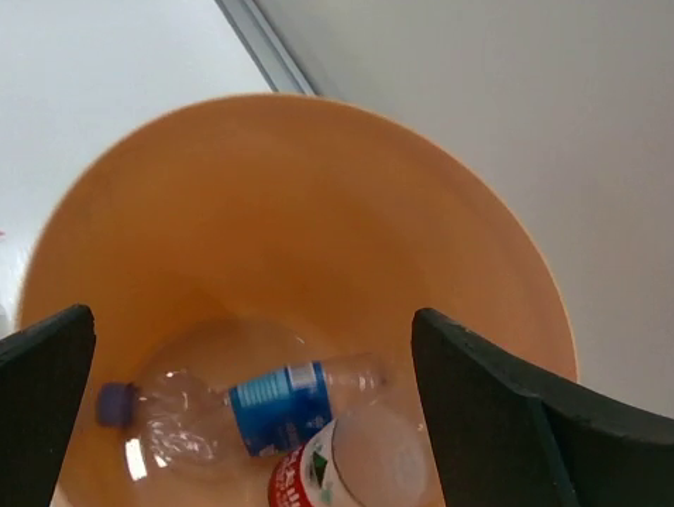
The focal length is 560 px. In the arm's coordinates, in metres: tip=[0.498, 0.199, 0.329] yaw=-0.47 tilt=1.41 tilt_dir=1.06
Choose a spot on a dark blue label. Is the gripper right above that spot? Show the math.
Dark blue label: at (282, 407)
Where the gripper would land: (178, 474)
Error right in the picture ≈ 0.057 m
Error up in the picture ≈ 0.030 m
Picture right, in the arm's axes = (cos(yaw), sin(yaw)) = (cos(-0.47), sin(-0.47)) = (0.892, -0.453)
Picture up, in the arm's axes = (-sin(yaw), cos(yaw)) = (0.453, 0.892)
Move = error right × picture right + error up × picture up = 0.057 × (0.892, -0.453) + 0.030 × (0.453, 0.892) = (0.064, 0.001) m
New position = tip + move = (0.498, 0.199) + (0.064, 0.001) = (0.562, 0.200) m
Length of the move = √(0.064² + 0.001²) = 0.064 m
Lined up (within 0.02 m)? 0.064 ≥ 0.02, so no
